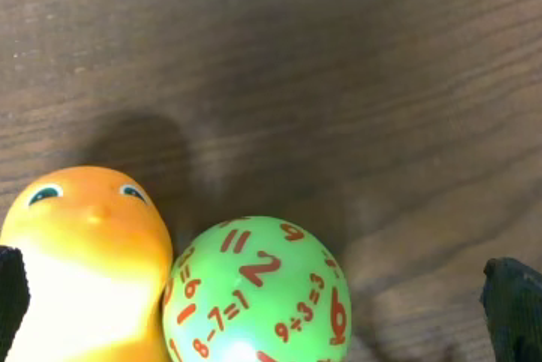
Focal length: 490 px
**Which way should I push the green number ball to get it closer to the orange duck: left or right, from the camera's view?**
left

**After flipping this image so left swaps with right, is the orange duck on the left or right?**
right

